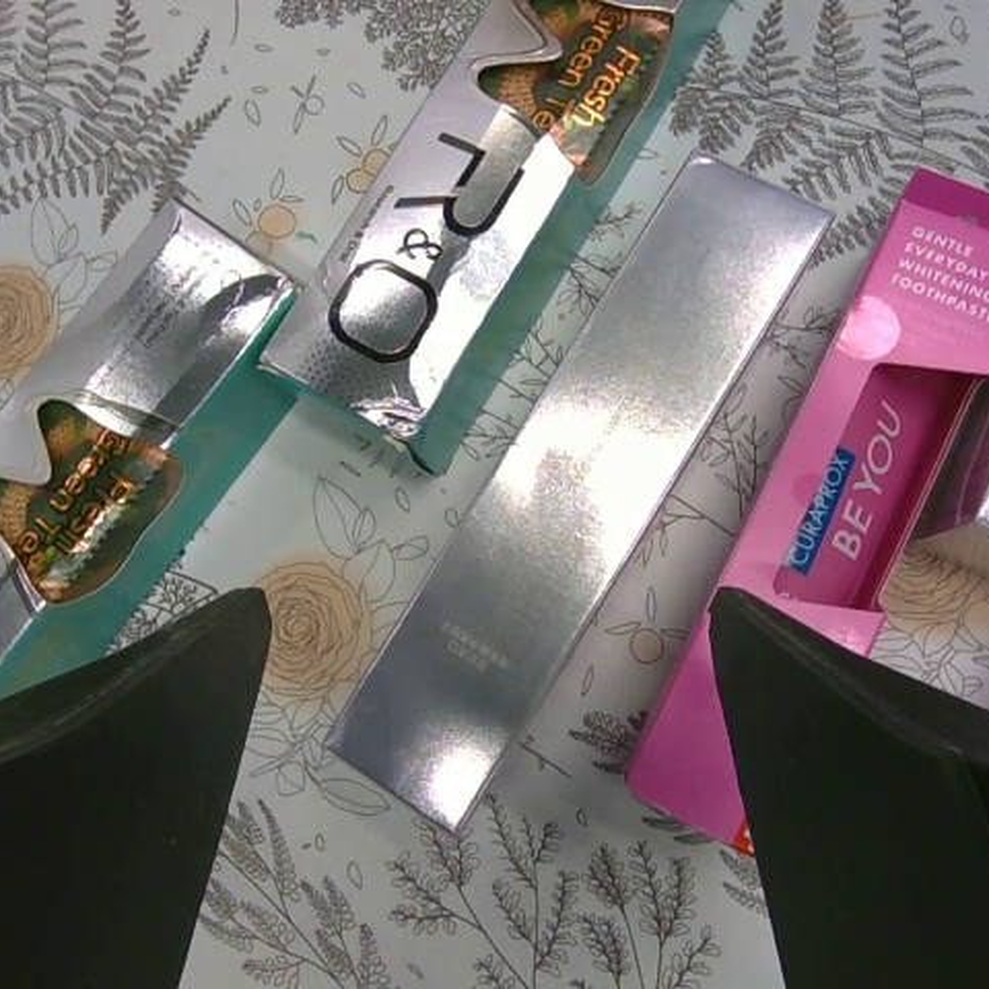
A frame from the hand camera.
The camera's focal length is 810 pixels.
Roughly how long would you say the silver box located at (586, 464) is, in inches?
6.5 in
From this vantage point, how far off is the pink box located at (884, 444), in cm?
19.7 cm
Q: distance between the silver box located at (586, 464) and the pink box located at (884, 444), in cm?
7.6 cm
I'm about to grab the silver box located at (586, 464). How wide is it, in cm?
3.6 cm
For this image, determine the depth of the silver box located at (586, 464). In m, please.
0.185 m
